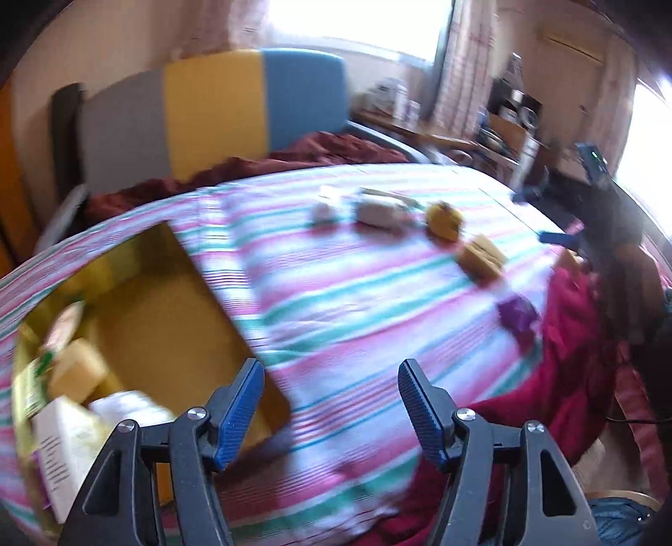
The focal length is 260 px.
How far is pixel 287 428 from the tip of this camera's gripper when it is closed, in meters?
0.089

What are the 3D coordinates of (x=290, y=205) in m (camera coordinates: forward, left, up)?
(0.394, 0.063, 0.141)

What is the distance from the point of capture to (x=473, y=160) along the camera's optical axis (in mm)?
1512

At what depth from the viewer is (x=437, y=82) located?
1.178 m

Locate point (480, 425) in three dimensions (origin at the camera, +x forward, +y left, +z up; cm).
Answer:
(6.4, -4.7, -4.2)

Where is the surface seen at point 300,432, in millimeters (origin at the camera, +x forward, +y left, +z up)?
(176, 23, -106)

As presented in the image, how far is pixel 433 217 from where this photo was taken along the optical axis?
363mm

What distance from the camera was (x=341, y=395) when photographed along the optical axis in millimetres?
200

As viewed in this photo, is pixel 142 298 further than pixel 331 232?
No

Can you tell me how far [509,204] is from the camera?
1.855 ft

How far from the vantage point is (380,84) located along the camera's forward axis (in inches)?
40.57

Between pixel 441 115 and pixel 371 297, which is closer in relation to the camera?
pixel 371 297

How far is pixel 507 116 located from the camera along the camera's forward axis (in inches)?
58.39

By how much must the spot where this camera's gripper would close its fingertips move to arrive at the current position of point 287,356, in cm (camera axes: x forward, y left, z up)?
(9.0, 3.7, -2.1)

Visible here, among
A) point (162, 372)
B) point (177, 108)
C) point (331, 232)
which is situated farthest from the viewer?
point (177, 108)

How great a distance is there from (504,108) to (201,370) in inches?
107.89

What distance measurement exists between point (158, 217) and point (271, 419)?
0.375 meters

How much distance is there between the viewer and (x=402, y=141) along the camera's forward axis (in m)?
0.970

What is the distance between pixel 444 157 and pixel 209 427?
1395mm

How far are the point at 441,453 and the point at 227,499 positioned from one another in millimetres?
163

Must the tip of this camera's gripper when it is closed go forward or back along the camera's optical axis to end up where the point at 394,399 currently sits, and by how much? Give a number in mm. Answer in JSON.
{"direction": "forward", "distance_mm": 69}

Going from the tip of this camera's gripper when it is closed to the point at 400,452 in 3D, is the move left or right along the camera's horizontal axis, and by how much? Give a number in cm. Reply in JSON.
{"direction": "right", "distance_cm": 5.5}

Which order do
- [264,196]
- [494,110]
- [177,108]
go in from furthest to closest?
1. [494,110]
2. [177,108]
3. [264,196]

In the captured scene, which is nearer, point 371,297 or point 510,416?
point 510,416

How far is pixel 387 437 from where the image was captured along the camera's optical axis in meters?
0.178

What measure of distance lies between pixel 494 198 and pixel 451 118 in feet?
4.025

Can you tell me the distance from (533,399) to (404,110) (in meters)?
1.497
